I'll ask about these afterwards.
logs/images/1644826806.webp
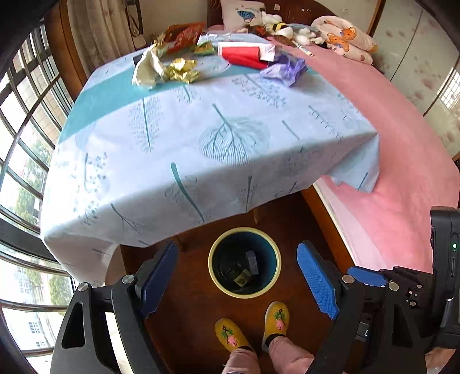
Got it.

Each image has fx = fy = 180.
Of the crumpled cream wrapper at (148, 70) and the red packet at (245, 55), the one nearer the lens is the crumpled cream wrapper.
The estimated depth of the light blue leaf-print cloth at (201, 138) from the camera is 22 cm.
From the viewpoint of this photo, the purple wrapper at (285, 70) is 26 cm away.
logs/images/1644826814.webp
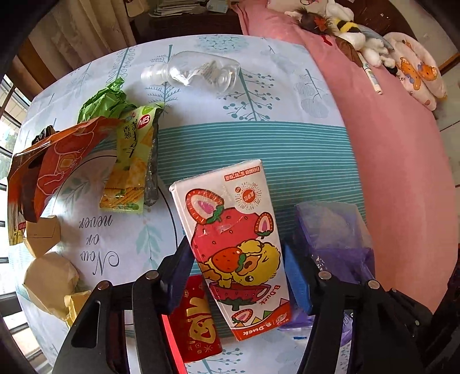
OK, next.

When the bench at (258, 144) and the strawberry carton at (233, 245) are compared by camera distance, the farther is the bench.
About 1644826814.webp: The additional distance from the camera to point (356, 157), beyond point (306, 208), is 21 cm.
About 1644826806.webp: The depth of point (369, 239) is 41 cm.
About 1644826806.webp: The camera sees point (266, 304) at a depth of 68 cm.
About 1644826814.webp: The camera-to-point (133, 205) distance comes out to 13 cm.
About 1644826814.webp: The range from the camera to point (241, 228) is 9 cm.
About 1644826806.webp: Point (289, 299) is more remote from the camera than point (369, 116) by 15 cm.
